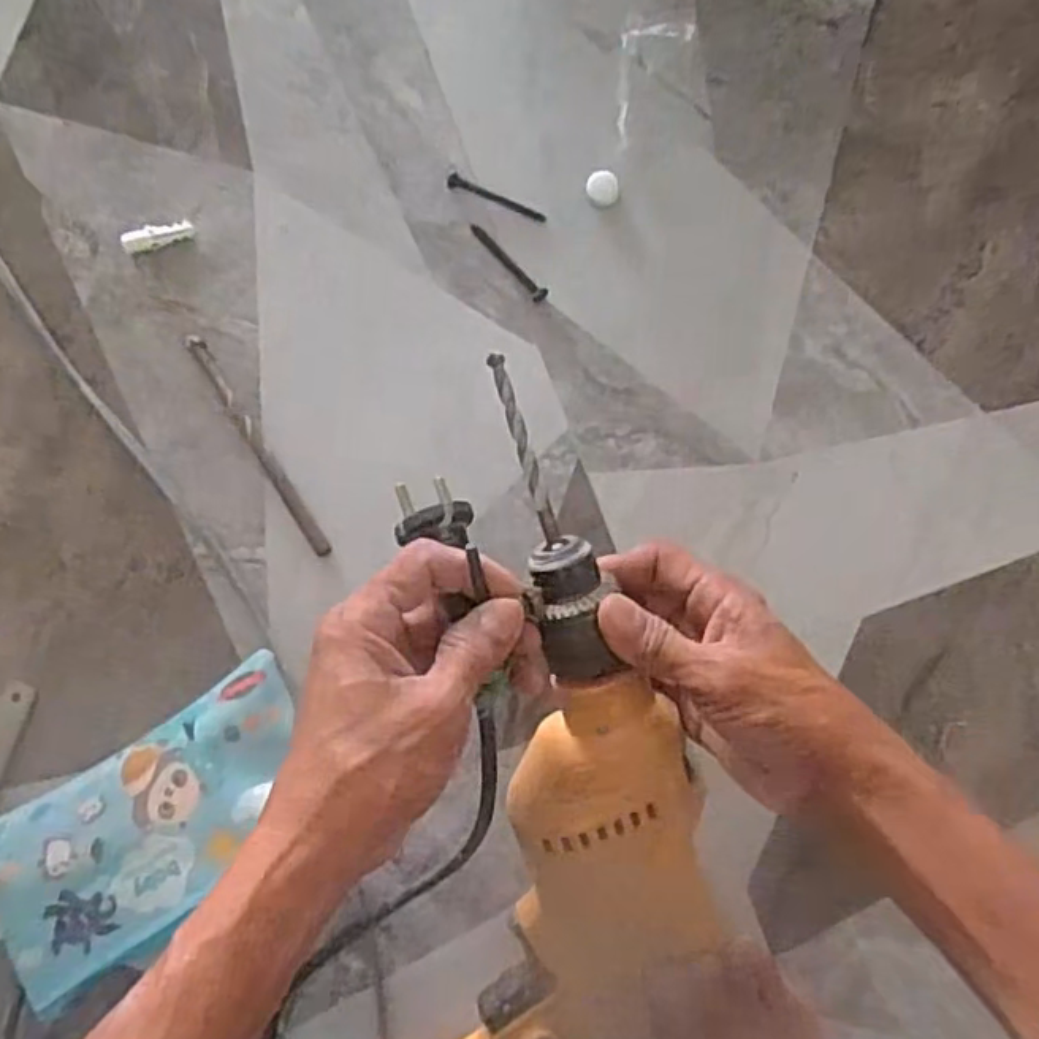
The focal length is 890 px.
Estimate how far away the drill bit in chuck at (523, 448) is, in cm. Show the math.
Endpoints: (492, 353), (554, 542)
Actual size ≈ 8.4 cm
Size in the image = sqrt((554 - 492)^2 + (542 - 353)^2) = 199 px
Depth = focal length * actual size / size in the image = 890 * 8.4 / 199 = 37.6 cm
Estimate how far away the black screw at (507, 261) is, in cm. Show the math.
Endpoints: (476, 224), (545, 300)
Actual size ≈ 5.7 cm
Size in the image = sqrt((545 - 476)^2 + (300 - 224)^2) = 103 px
Depth = focal length * actual size / size in the image = 890 * 5.7 / 103 = 49.3 cm
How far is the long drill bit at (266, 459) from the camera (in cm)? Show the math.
Endpoints: (189, 334), (327, 557)
Actual size ≈ 14.5 cm
Size in the image = sqrt((327 - 189)^2 + (557 - 334)^2) = 262 px
Depth = focal length * actual size / size in the image = 890 * 14.5 / 262 = 49.3 cm
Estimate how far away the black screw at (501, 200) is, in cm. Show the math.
Endpoints: (447, 178), (544, 223)
Actual size ≈ 6.0 cm
Size in the image = sqrt((544 - 447)^2 + (223 - 178)^2) = 107 px
Depth = focal length * actual size / size in the image = 890 * 6.0 / 107 = 49.9 cm
